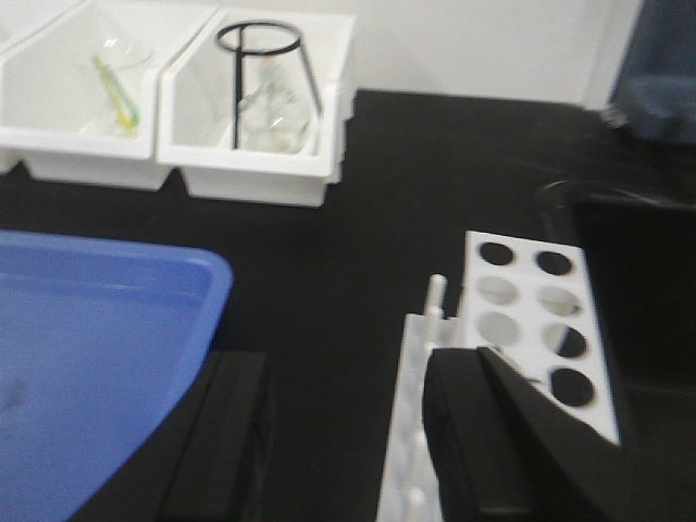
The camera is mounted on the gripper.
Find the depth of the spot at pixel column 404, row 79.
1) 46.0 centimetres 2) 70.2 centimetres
2
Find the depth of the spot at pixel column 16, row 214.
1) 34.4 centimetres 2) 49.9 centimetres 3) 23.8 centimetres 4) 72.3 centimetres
2
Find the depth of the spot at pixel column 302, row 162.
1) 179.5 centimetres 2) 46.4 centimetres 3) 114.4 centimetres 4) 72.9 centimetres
2
